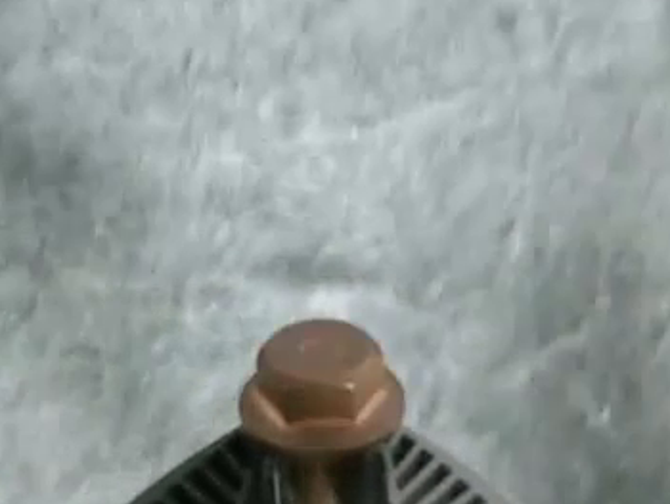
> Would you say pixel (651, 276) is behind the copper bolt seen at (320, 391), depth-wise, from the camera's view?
yes
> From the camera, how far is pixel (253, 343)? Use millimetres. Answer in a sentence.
The range from the camera to pixel (253, 343) is 210 mm.
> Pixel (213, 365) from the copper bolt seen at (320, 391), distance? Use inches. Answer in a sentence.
The estimated distance from the copper bolt seen at (320, 391) to pixel (213, 365) is 4.0 in.
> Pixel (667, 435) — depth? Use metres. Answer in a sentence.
The z-distance from the camera to pixel (667, 435) is 0.218 m.
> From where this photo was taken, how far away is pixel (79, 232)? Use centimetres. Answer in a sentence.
The camera is separated from pixel (79, 232) by 20.9 cm.
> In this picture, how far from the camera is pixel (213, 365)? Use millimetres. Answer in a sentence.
The estimated depth of pixel (213, 365) from the camera is 209 mm.
